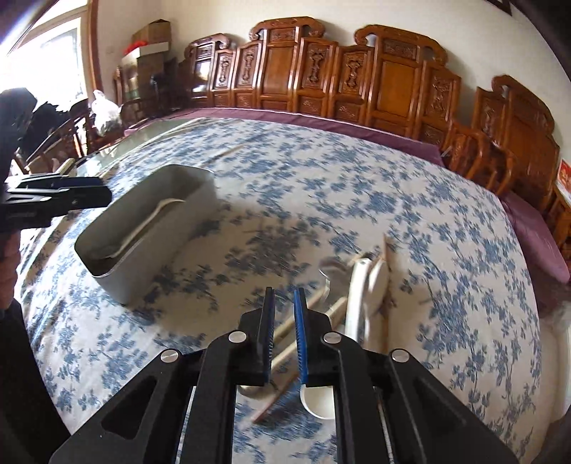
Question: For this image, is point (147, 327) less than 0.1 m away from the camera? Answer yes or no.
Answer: no

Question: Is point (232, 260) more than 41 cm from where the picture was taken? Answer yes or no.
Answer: no

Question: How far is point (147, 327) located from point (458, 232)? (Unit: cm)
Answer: 45 cm

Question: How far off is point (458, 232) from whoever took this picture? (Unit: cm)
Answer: 28 cm

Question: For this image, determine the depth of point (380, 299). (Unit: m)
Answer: 0.20 m

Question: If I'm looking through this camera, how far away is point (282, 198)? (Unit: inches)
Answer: 13 in

